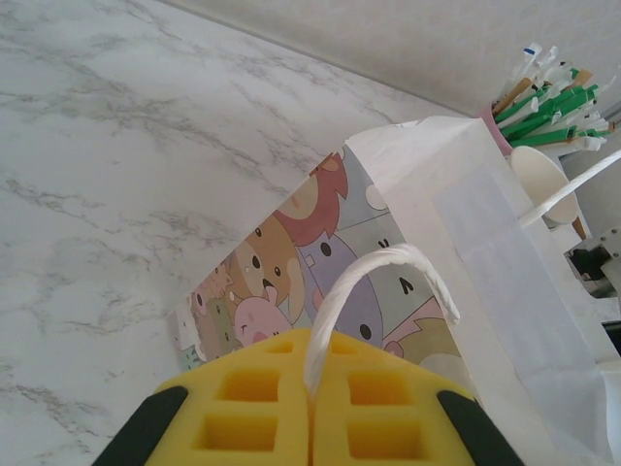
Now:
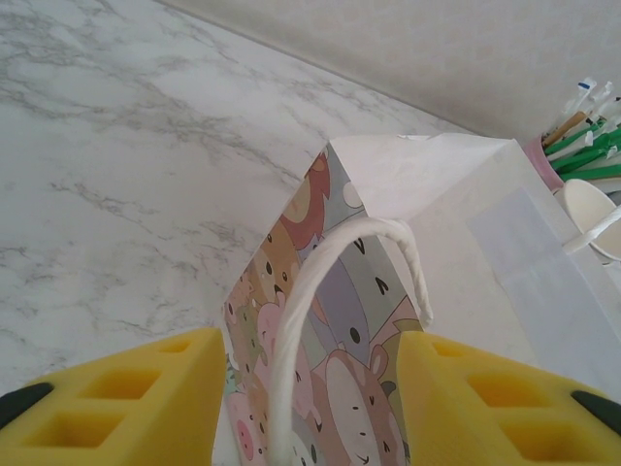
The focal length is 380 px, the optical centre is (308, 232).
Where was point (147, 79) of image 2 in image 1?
[81, 61]
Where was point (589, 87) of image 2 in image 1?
[534, 53]
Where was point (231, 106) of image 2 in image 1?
[176, 87]
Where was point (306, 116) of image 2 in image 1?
[257, 93]
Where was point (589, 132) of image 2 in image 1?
[534, 98]
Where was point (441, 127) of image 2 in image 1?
[397, 98]
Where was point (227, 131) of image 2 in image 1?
[173, 114]
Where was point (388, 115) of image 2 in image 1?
[343, 88]
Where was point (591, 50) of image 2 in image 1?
[538, 14]
